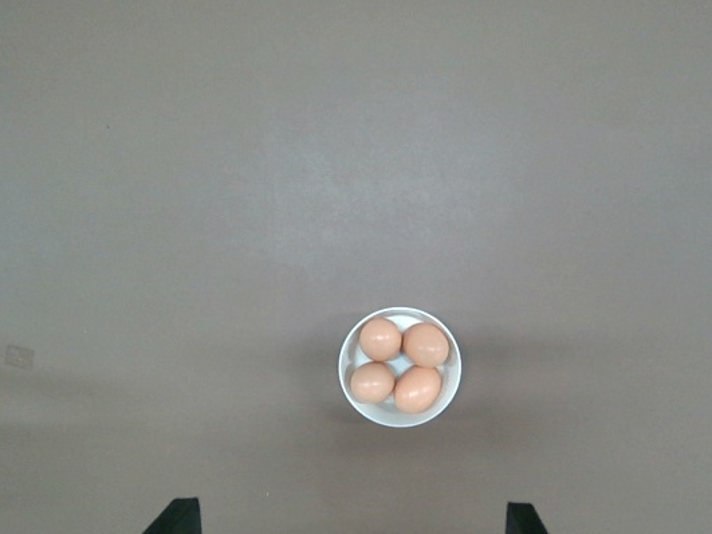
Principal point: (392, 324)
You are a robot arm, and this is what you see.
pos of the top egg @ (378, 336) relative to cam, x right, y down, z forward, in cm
(-1.3, 1.1, 49.6)
